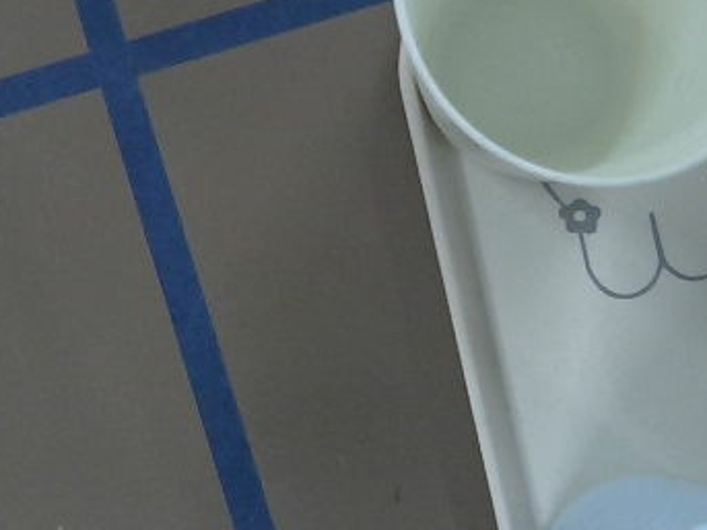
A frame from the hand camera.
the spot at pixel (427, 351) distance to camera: 0.230 meters
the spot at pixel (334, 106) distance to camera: 0.226 meters
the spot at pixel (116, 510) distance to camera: 0.230 meters
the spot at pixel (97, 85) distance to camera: 0.228 meters
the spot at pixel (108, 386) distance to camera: 0.229 meters
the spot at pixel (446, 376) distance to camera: 0.231 meters
